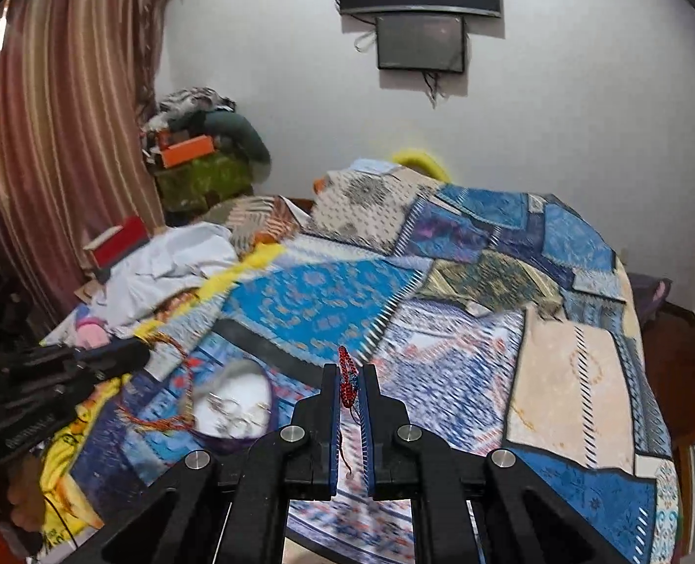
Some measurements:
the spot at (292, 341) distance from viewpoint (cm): 36.1
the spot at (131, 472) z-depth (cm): 20.3
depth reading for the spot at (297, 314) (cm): 39.5
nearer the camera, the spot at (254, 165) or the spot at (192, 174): spot at (192, 174)
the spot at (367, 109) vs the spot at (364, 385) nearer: spot at (364, 385)
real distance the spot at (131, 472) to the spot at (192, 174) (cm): 152.6
